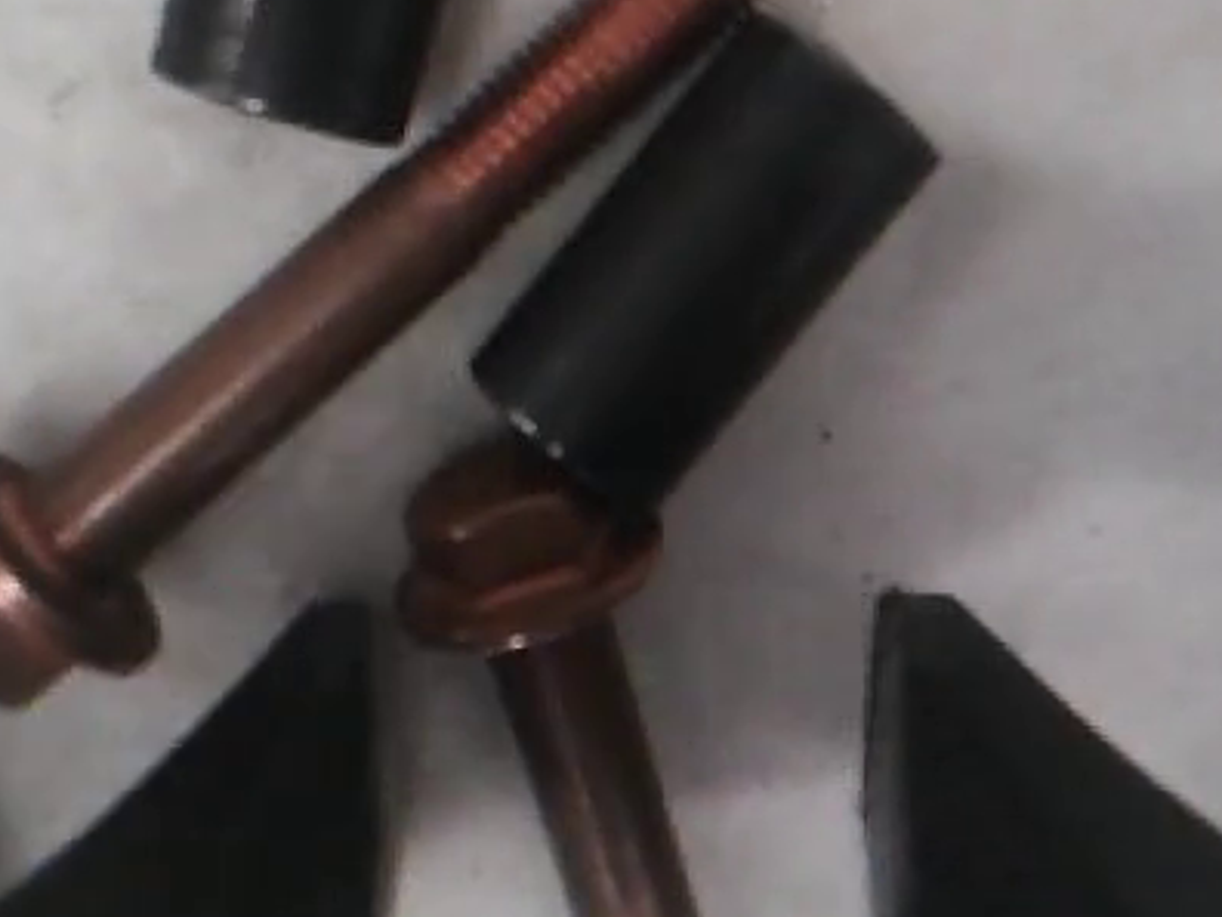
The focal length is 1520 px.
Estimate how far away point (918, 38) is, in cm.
12.3
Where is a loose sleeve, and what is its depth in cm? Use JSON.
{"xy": [711, 270], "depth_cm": 10.7}
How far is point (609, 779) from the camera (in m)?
0.12
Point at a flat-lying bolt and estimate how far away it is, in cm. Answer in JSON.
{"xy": [603, 813], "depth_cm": 12.1}
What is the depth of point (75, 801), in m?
0.12
